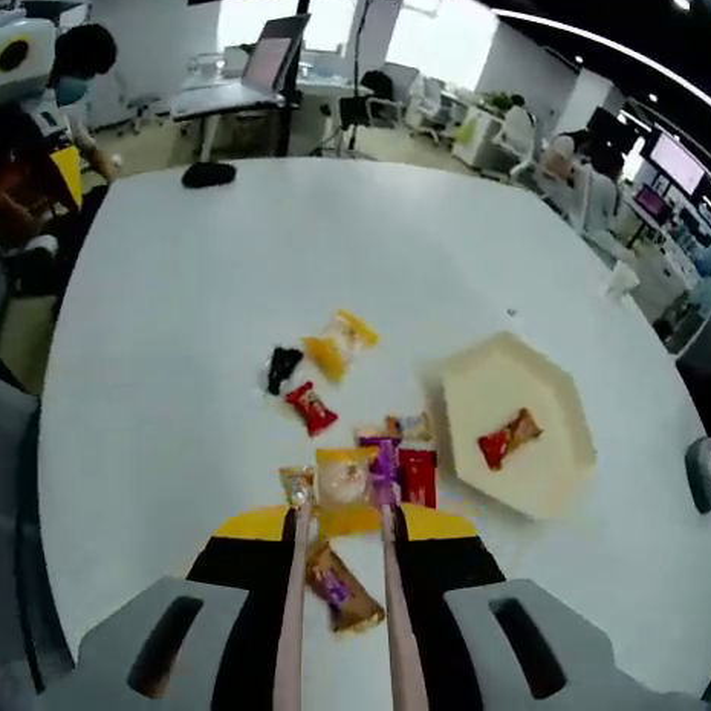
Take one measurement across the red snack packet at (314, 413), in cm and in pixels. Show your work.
Actual size ≈ 4.2 cm
Edges: (297, 388), (325, 428)
Apparent size = √((325 − 297)² + (428 − 388)²) = 49 px
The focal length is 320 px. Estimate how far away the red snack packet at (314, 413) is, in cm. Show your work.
Depth = focal length × actual size ÷ apparent size = 320 × 4.2 ÷ 49 = 27.4 cm
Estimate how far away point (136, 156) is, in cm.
206.8
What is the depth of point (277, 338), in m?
0.32
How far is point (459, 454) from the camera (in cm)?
24.9
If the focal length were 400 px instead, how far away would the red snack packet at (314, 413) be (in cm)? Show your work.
Depth = focal length × actual size ÷ apparent size = 400 × 4.2 ÷ 49 = 34.3 cm
